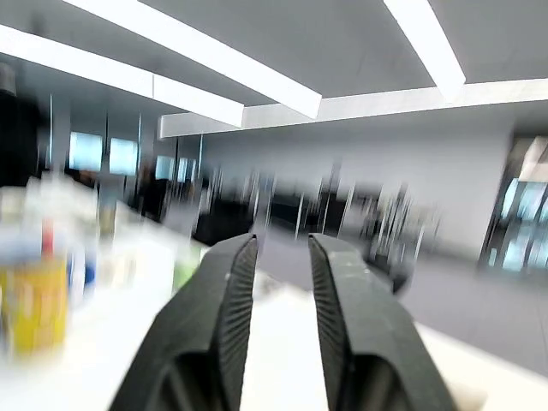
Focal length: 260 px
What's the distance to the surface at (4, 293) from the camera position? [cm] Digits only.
38.9
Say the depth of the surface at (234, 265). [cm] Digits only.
7.3
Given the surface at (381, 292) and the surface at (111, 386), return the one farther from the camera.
surface at (111, 386)
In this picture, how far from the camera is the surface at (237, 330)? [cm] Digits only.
6.9
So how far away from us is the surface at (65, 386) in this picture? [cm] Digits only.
39.4
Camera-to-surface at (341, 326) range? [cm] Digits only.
5.6
